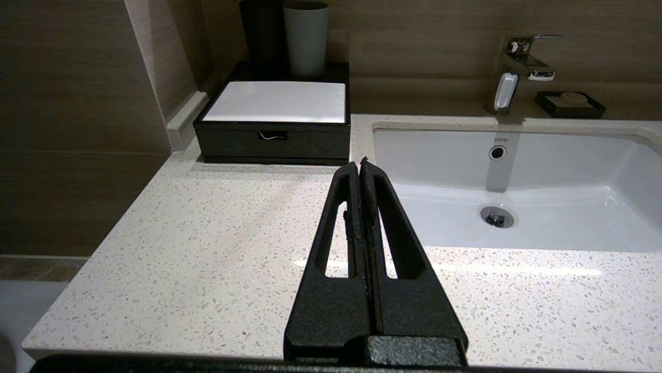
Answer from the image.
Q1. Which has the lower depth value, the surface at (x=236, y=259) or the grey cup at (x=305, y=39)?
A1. surface at (x=236, y=259)

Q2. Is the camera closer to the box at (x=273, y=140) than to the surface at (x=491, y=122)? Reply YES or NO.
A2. YES

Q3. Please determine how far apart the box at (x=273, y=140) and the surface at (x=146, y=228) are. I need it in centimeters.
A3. 19.1

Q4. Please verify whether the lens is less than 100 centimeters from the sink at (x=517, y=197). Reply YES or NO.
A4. YES

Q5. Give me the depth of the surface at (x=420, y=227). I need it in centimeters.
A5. 59.4

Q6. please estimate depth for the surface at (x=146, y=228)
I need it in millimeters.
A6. 390

